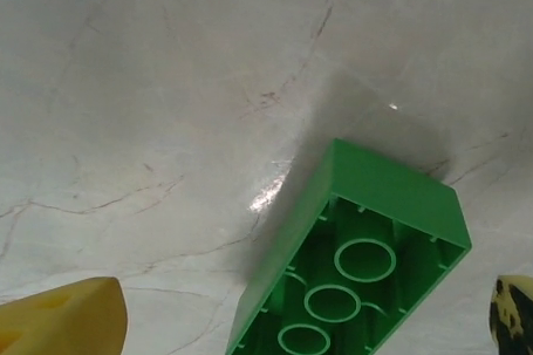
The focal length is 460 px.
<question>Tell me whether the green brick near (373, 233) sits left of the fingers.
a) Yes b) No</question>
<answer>b</answer>
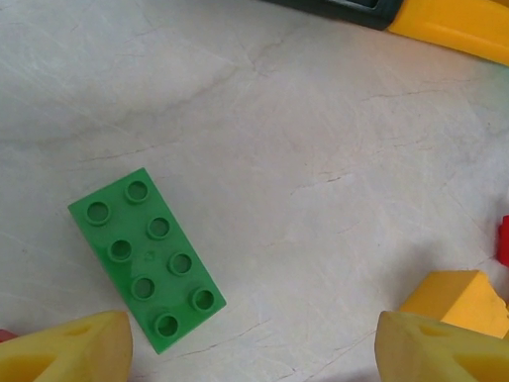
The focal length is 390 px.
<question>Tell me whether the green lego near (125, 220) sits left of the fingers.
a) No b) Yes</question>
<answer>b</answer>
